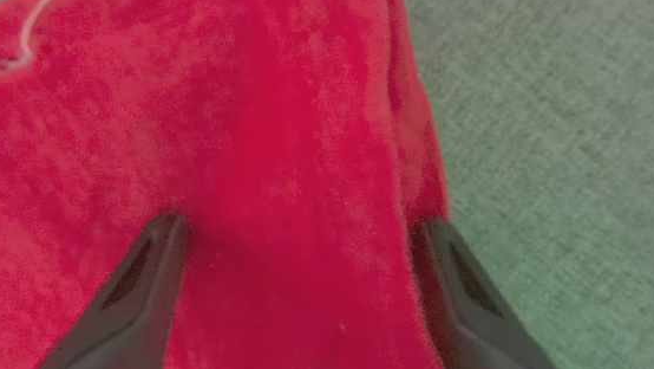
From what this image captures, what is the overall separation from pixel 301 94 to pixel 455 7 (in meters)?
0.030

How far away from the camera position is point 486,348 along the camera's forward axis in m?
0.079

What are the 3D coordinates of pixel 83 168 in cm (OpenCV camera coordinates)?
(-4.2, -0.3, 9.9)

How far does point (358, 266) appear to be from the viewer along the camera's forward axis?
98mm

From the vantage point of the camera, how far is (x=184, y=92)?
3.84 inches

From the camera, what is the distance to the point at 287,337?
0.342 feet

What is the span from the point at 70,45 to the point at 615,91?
0.093m

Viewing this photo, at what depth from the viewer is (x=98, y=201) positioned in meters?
0.100

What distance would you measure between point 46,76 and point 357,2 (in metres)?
0.053

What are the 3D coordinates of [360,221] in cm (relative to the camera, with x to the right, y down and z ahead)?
(0.5, 0.6, 9.7)

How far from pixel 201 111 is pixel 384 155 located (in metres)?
0.032

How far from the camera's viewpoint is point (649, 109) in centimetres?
10.4

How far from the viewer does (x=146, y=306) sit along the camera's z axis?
81mm

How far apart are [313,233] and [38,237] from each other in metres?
0.048

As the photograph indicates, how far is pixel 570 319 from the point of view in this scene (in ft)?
0.352

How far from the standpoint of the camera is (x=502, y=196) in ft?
0.339

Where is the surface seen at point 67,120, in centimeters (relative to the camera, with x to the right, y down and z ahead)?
(-4.4, -1.1, 9.6)

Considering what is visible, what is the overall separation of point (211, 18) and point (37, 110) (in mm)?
34
